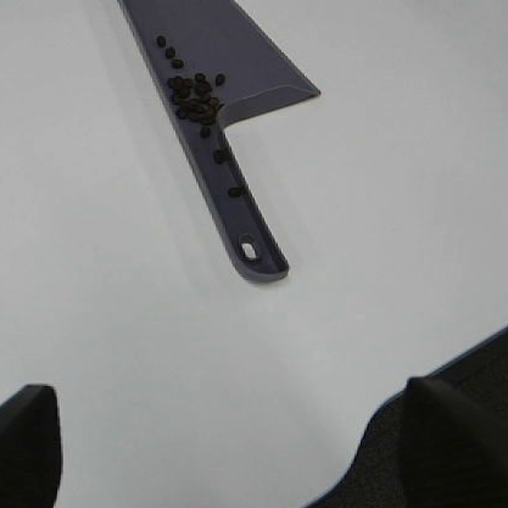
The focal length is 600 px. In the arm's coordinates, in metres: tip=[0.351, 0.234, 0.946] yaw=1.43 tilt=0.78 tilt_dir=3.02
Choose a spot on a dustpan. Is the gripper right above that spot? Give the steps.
Dustpan: at (229, 61)
Spot straight below the gripper: (224, 494)
Error right in the picture ≈ 0.003 m
Error up in the picture ≈ 0.307 m
Picture right, in the arm's axes = (cos(yaw), sin(yaw)) = (cos(1.43), sin(1.43)) = (0.140, 0.990)
Picture up, in the arm's axes = (-sin(yaw), cos(yaw)) = (-0.990, 0.140)
Move = error right × picture right + error up × picture up = 0.003 × (0.140, 0.990) + 0.307 × (-0.990, 0.140) = (-0.304, 0.046) m
Target = tip + move = (0.351, 0.234) + (-0.304, 0.046) = (0.047, 0.280) m
Distance to move = √((-0.304)² + 0.046²) = 0.307 m
Lined up (within 0.02 m)? 0.307 ≥ 0.02, so no
